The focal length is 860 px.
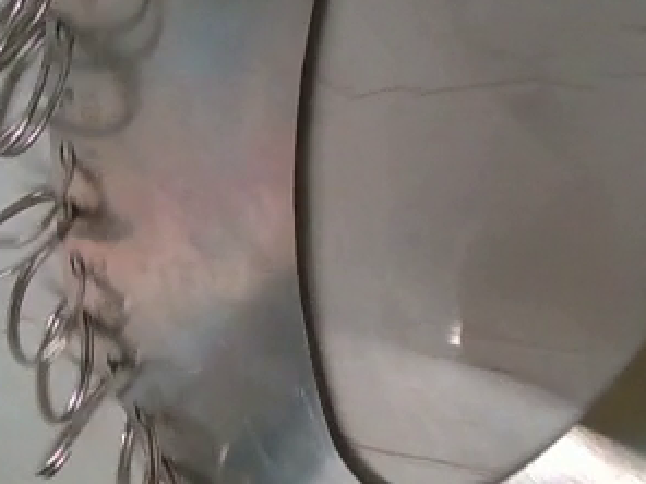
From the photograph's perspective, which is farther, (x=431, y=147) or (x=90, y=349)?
(x=90, y=349)

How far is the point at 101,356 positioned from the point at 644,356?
10.1 centimetres

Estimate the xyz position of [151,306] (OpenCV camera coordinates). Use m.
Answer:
(-0.028, 0.011, 0.143)

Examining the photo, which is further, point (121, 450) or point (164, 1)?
point (121, 450)

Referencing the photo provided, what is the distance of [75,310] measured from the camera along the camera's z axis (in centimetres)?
15.8

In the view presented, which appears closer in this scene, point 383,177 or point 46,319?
point 383,177

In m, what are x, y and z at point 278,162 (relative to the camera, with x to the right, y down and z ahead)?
(-0.006, -0.011, 0.116)

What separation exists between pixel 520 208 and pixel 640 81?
0.063ft

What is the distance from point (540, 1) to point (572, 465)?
53mm

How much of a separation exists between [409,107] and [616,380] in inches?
1.53

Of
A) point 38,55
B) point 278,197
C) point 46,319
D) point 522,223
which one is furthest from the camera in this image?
point 46,319

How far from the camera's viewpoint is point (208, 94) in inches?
4.77

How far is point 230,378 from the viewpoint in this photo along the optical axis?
0.14 meters

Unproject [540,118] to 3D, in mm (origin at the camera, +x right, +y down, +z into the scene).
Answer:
(23, -13, 90)

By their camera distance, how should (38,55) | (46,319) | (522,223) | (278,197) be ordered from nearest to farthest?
(522,223) → (278,197) → (38,55) → (46,319)

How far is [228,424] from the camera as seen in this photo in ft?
0.46

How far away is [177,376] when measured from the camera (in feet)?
0.47

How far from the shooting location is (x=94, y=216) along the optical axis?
14.7 centimetres

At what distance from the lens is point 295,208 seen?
0.383 ft

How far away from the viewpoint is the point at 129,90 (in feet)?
0.43

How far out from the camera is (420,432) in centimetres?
11.3

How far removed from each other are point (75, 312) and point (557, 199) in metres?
0.10
